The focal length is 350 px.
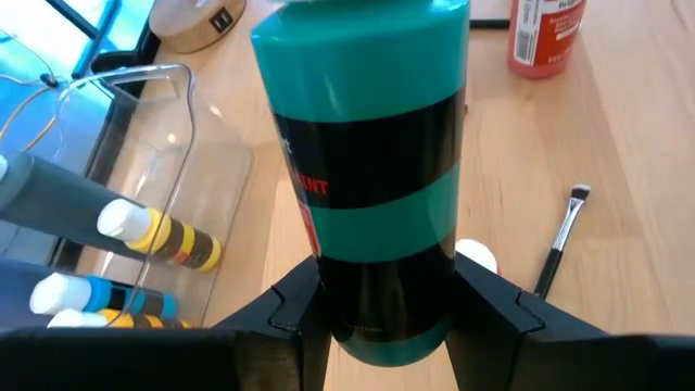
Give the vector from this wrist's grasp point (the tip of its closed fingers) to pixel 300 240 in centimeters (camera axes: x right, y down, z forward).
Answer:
(-5.4, 1.7, 19.9)

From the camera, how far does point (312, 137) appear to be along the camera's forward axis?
0.059 m

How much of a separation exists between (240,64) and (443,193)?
43.6 centimetres

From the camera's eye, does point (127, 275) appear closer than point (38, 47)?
Yes

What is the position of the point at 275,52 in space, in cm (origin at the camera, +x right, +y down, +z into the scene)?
(-1.2, -2.2, 5.4)

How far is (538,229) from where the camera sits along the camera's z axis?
25.0 centimetres

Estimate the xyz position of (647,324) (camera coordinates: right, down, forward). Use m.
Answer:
(0.178, 0.075, 0.209)

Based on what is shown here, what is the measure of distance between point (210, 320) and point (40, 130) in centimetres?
260.9

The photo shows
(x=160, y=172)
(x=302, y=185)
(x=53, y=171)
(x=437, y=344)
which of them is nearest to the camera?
(x=302, y=185)

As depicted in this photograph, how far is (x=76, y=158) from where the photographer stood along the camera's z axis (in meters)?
0.431

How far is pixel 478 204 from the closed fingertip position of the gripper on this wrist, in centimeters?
18.5

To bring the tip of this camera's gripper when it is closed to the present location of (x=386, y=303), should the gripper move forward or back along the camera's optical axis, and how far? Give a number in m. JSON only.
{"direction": "back", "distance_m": 0.034}

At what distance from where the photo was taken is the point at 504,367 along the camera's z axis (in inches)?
2.50

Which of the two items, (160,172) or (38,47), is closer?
(160,172)

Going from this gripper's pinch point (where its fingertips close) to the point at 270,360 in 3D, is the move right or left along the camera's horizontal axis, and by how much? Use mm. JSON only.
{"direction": "left", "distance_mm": 21}

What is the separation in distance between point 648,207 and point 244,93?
0.394m

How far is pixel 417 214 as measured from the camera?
0.066m

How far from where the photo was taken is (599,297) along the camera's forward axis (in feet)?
0.727

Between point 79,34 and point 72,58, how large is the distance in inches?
10.66

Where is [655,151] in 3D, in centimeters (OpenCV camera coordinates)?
(21.6, -3.4, 24.6)

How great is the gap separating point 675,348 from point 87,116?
56.9cm

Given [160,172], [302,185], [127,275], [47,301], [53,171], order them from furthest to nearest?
1. [160,172]
2. [127,275]
3. [53,171]
4. [47,301]
5. [302,185]

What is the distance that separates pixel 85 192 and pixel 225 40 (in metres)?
0.293

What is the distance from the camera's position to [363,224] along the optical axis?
0.066 metres

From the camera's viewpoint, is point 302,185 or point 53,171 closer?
point 302,185

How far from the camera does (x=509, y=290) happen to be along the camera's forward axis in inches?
2.93

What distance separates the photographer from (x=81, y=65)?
90.78 inches
